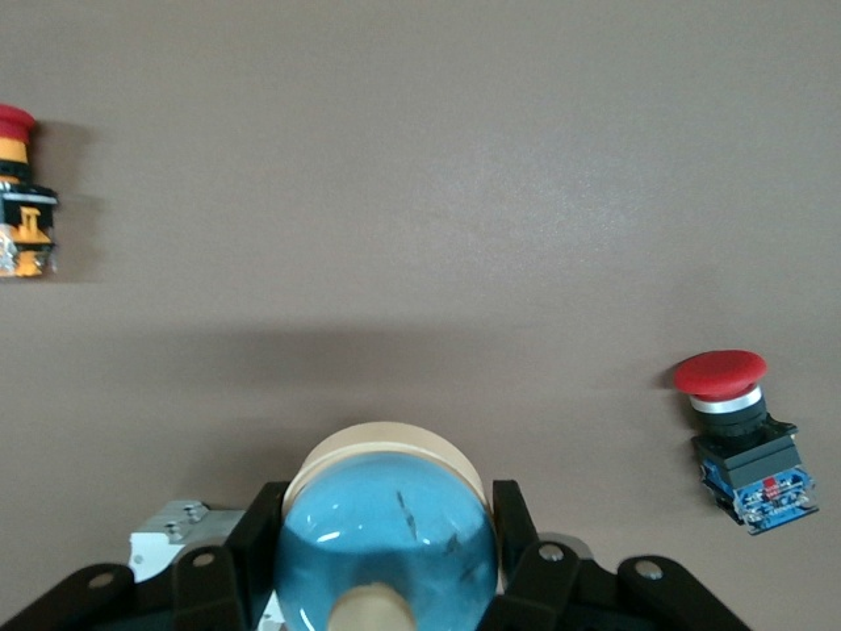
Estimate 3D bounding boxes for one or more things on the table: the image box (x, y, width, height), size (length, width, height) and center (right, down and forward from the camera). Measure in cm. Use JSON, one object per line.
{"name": "red emergency stop button", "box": [674, 350, 93, 51], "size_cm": [3.6, 1.7, 3.3], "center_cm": [13.5, 2.7, 23.4]}

